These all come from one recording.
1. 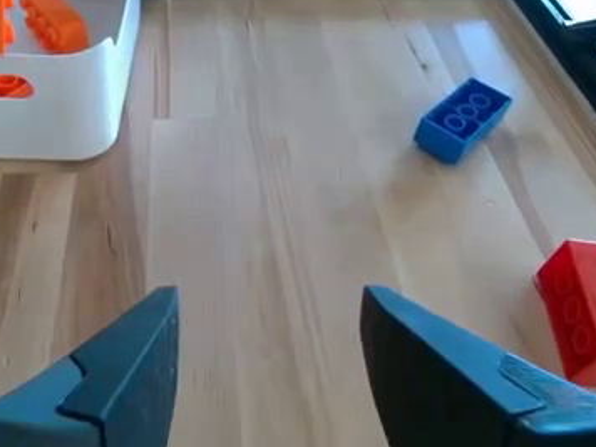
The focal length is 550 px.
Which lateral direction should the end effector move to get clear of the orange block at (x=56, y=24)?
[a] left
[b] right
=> b
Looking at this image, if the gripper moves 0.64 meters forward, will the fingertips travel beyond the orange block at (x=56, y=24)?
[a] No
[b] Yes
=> b
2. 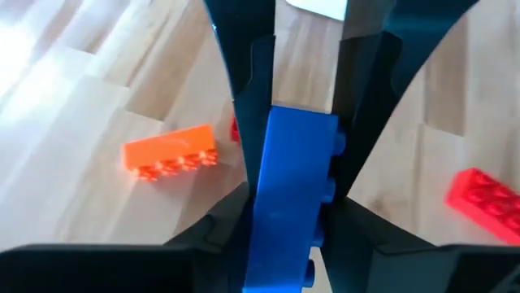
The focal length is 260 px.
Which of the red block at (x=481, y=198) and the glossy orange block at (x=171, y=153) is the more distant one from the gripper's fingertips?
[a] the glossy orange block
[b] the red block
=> b
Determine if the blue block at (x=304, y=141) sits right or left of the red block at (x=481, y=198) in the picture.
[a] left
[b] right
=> a
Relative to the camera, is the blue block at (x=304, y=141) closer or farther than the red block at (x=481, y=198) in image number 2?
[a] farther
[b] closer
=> b
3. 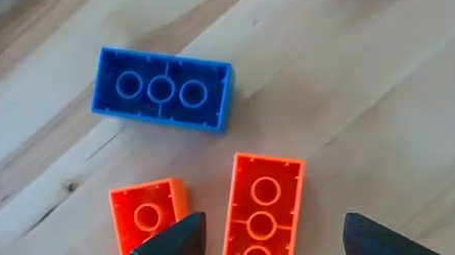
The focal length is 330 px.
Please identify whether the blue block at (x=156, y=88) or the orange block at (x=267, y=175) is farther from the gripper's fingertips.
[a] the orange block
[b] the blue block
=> b
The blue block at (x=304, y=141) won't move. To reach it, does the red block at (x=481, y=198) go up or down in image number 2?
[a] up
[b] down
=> a
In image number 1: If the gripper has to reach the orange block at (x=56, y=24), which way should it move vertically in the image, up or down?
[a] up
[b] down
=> a
